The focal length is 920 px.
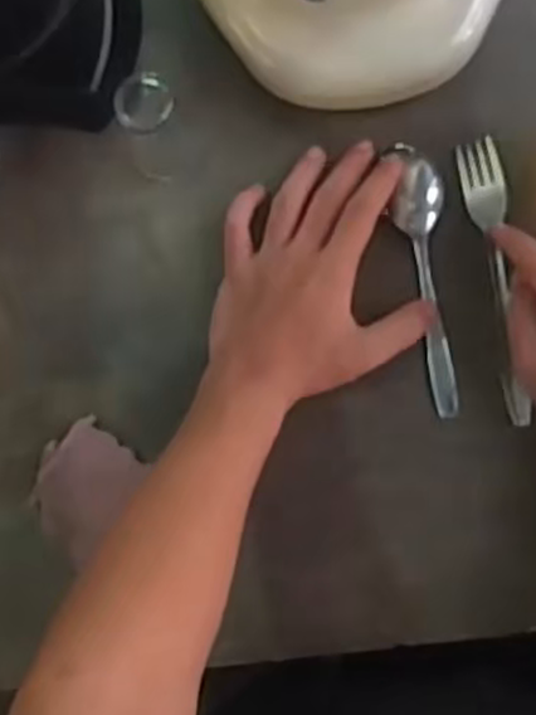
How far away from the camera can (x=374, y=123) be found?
0.584 metres

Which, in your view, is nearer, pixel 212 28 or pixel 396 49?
pixel 396 49

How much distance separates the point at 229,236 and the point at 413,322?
0.121m

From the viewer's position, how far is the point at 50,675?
33.7 cm

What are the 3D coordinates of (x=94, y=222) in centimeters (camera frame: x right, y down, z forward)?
(-10.7, -8.3, 57.7)

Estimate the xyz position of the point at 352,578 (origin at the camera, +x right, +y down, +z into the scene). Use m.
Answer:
(0.052, 0.135, 0.550)

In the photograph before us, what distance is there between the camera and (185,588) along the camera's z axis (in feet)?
1.271

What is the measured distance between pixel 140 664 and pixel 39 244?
1.028 feet

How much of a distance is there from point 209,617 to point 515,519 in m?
0.224

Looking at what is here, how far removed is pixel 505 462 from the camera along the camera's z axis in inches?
21.34

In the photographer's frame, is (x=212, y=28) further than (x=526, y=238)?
Yes

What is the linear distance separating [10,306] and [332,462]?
0.742 ft

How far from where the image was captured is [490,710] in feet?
1.549

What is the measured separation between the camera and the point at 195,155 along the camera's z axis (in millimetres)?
585

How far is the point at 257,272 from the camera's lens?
55.4 cm

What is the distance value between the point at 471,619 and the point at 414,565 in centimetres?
4.5

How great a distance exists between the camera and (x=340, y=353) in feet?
1.754

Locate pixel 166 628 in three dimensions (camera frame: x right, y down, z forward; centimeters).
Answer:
(-4.2, 11.2, 37.0)

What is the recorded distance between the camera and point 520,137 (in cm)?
56.5

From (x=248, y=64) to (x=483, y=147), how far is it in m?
0.150
